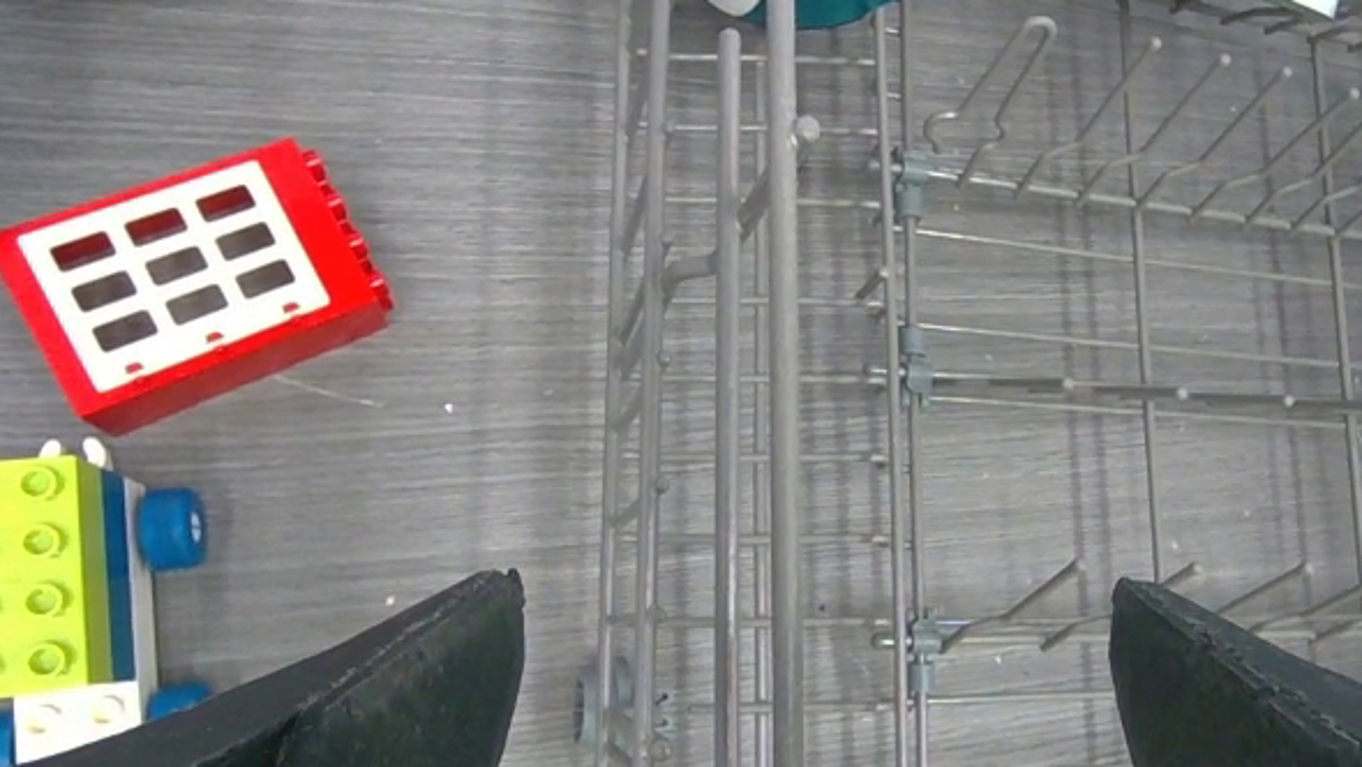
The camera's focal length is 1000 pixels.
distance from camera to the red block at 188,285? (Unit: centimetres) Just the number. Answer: 31.9
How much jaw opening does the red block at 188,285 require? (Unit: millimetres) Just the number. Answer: 68
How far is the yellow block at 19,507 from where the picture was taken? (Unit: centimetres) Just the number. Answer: 26.7
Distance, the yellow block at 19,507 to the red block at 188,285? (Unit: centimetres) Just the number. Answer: 8.8
